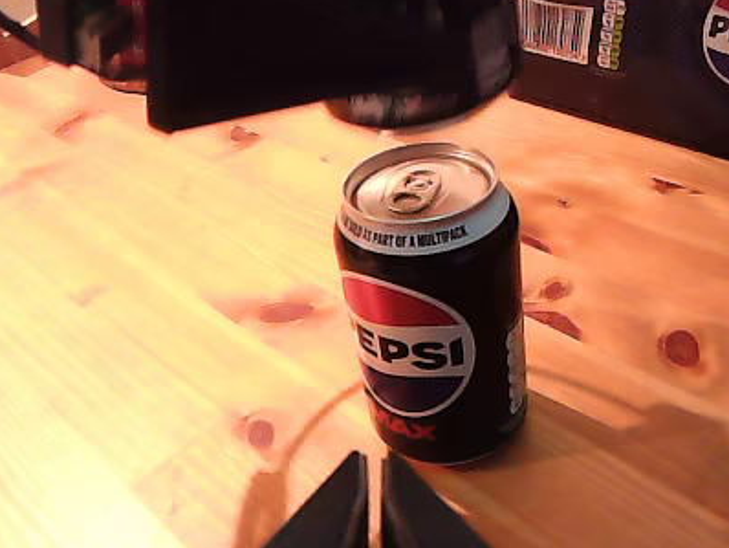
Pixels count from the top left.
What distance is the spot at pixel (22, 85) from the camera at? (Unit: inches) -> Approximately 30.3 inches.
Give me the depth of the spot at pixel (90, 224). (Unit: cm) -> Estimated at 53.4 centimeters.
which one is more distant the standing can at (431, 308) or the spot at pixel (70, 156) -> the spot at pixel (70, 156)
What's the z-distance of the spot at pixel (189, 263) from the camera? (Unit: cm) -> 47.8 centimeters, roughly.
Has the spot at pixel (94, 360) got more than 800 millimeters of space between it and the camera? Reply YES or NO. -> NO
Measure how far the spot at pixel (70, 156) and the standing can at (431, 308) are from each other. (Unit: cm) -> That's roughly 43.7 centimeters.
